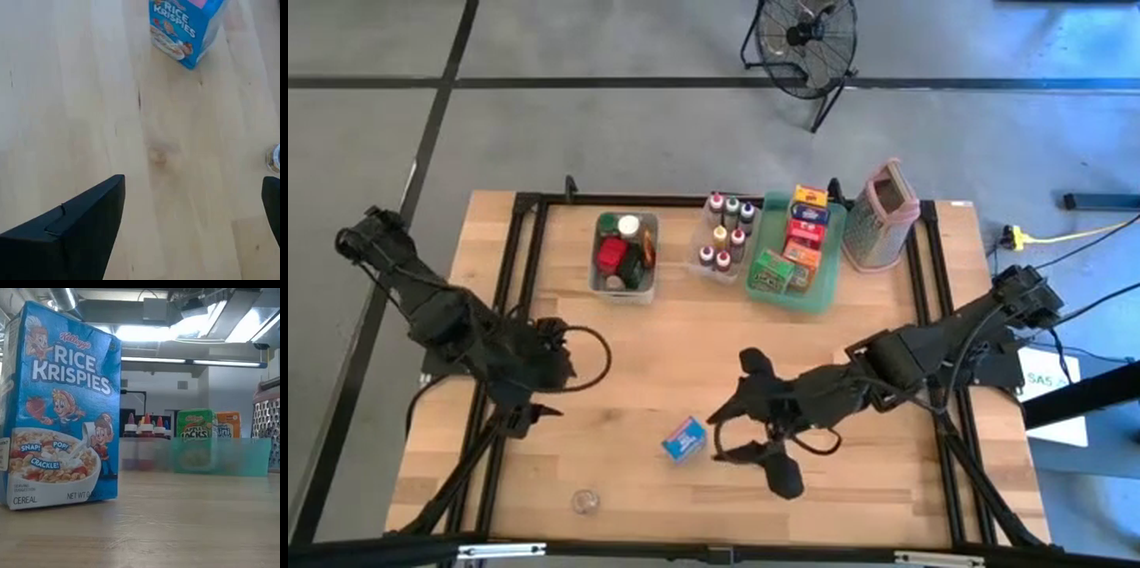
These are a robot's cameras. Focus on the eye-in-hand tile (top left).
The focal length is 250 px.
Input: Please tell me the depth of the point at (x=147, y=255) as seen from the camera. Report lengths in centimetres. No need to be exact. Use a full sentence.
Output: Measured from the camera, the point at (x=147, y=255) is 31 cm away.
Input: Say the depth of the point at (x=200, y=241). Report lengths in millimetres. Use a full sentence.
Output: In camera coordinates, the point at (x=200, y=241) has a depth of 311 mm.
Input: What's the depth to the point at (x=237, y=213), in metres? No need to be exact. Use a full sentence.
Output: The camera sees the point at (x=237, y=213) at a depth of 0.31 m.
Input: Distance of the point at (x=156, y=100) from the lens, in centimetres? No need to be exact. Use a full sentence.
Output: From the viewpoint of this photo, the point at (x=156, y=100) is 34 cm away.
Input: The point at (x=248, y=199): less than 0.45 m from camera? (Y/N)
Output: Y
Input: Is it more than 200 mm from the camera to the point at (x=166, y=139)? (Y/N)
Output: Y
